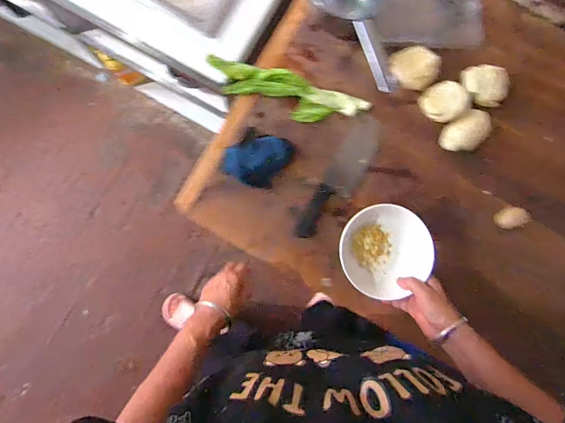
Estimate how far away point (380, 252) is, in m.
0.51
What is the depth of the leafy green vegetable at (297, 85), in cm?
65.6
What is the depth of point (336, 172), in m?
0.64
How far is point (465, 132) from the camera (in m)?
0.63
